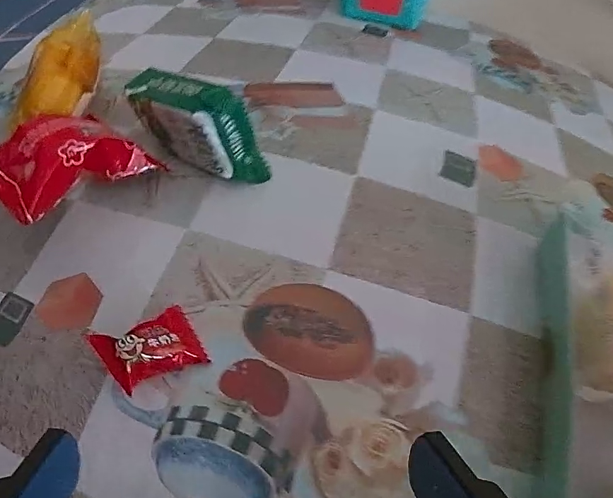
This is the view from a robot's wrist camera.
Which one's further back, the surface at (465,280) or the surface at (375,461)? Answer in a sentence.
Out of the surface at (465,280) and the surface at (375,461), the one further from the camera is the surface at (465,280).
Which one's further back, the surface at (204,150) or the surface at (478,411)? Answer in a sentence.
Out of the surface at (204,150) and the surface at (478,411), the one further from the camera is the surface at (204,150).
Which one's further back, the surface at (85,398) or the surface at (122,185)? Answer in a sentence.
Out of the surface at (85,398) and the surface at (122,185), the one further from the camera is the surface at (122,185).
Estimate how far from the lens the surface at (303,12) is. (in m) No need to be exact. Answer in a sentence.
Along the camera's viewing axis, the surface at (303,12) is 0.35m out.
